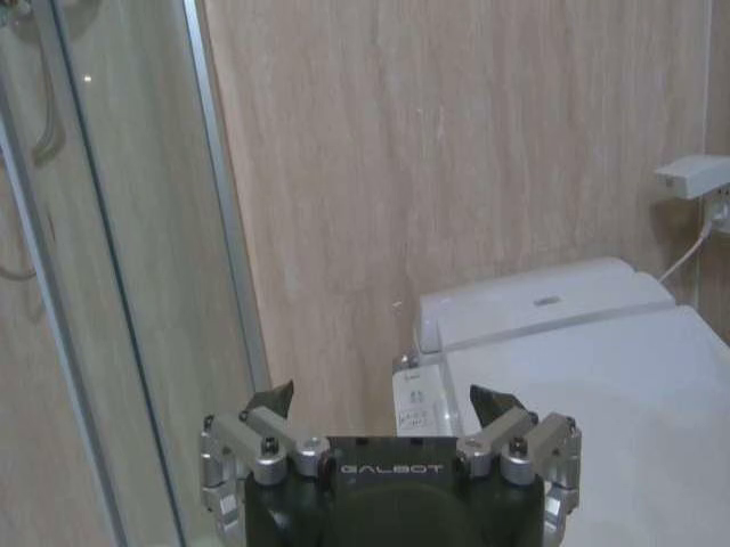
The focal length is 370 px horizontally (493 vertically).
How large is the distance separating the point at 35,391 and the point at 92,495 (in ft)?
0.782

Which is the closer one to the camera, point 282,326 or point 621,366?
point 621,366

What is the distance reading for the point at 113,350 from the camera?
890 mm

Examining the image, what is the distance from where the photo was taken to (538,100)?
32.34 inches

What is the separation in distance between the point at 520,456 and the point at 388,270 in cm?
76.4

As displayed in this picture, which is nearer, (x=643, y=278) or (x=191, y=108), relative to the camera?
(x=643, y=278)

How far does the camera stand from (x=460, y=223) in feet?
2.860

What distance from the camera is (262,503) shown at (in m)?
0.121

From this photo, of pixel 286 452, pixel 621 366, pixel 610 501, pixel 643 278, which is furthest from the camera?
pixel 643 278

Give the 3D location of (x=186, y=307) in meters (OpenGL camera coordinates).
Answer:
(-0.432, -0.048, -0.873)

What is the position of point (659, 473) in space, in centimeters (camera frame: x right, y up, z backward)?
(33.8, -17.0, -43.5)

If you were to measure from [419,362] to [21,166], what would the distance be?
3.045 ft

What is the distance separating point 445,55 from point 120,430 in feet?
3.308

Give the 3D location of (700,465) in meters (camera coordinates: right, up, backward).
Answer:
(0.385, -0.162, -0.435)

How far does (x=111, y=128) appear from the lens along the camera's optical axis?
830 mm

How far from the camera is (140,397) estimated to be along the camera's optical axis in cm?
88.0

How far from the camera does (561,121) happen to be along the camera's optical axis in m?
0.832

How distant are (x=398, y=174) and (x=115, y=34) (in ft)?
2.141

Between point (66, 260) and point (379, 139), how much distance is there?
76.1 cm

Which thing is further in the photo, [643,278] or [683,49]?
[683,49]

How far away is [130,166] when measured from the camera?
842mm

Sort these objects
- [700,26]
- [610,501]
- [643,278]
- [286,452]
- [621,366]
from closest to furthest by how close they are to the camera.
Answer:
[286,452]
[610,501]
[621,366]
[643,278]
[700,26]

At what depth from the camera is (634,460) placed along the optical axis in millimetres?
447
